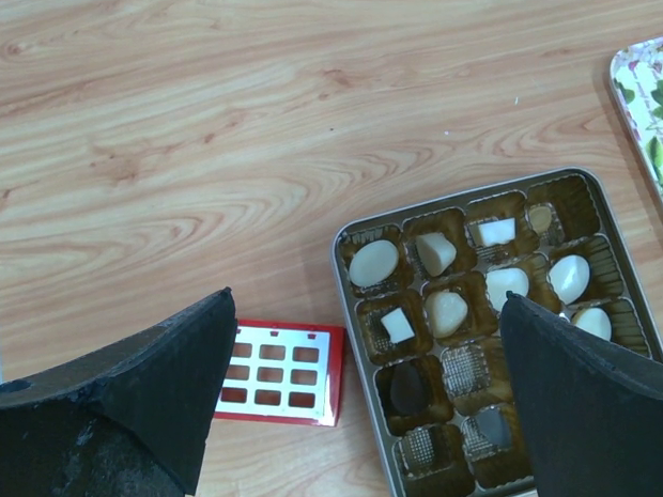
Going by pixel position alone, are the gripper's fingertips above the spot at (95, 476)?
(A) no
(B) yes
B
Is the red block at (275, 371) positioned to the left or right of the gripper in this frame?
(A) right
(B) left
B
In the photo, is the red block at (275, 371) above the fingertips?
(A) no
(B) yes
A
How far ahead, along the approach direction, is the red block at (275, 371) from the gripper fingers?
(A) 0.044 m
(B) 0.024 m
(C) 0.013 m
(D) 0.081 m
A
